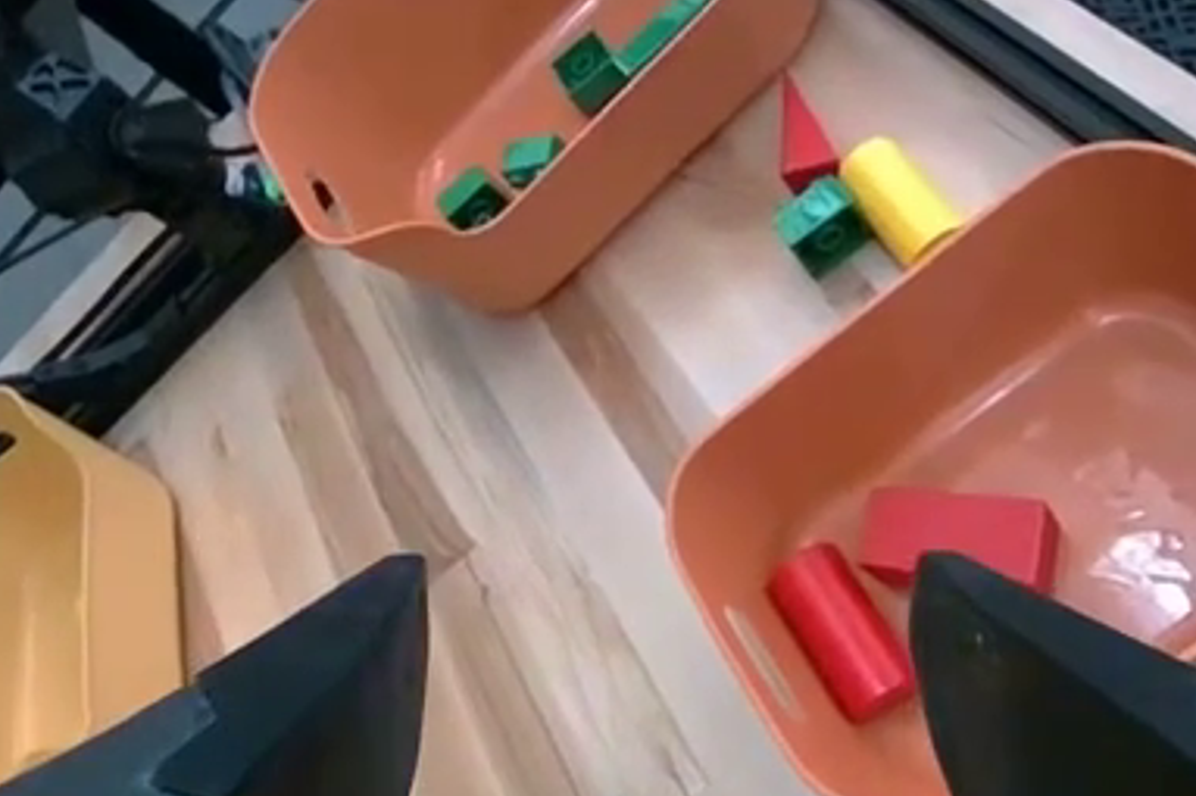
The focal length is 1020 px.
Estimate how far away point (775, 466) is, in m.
0.382
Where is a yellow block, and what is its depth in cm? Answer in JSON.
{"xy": [910, 216], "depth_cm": 40.6}
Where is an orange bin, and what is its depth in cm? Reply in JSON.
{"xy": [1138, 363], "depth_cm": 36.0}
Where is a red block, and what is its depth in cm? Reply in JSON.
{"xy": [994, 529], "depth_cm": 34.2}
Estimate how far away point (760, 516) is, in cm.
38.9
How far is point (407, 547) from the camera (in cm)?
52.9
